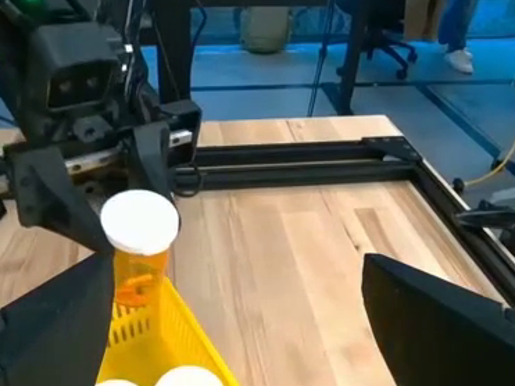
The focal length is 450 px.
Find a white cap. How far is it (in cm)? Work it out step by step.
Position in the image: (140, 217)
Endpoints: (102, 222), (178, 222)
Size in pixels = 178 − 102 = 76 px
Physical size ≈ 4.4 cm
Distance from the camera = focal length × physical size / size in pixels = 450 × 4.4 / 76 = 26.1 cm
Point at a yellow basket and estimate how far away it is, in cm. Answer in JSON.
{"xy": [158, 342], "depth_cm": 37.5}
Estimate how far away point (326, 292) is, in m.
0.422
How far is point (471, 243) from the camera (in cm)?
46.0
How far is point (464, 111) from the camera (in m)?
2.642
